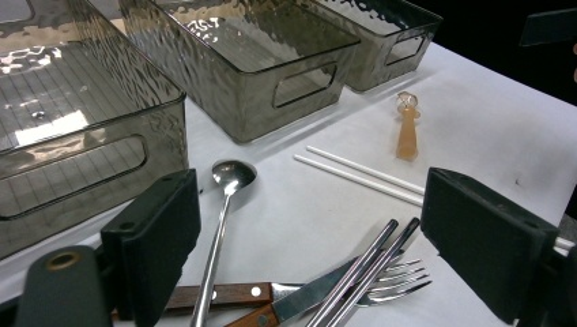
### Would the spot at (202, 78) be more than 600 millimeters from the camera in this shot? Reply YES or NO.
NO

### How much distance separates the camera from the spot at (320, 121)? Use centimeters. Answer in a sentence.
The spot at (320, 121) is at a depth of 32.6 centimeters.

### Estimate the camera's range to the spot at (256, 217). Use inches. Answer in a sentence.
Measured from the camera, the spot at (256, 217) is 9.0 inches away.

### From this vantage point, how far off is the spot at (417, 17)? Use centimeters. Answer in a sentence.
Along the camera's viewing axis, the spot at (417, 17) is 42.8 centimeters out.

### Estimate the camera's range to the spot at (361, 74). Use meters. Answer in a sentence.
In camera coordinates, the spot at (361, 74) has a depth of 0.363 meters.

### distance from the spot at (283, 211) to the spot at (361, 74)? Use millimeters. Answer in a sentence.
The spot at (361, 74) lies at a distance from the spot at (283, 211) of about 217 millimeters.

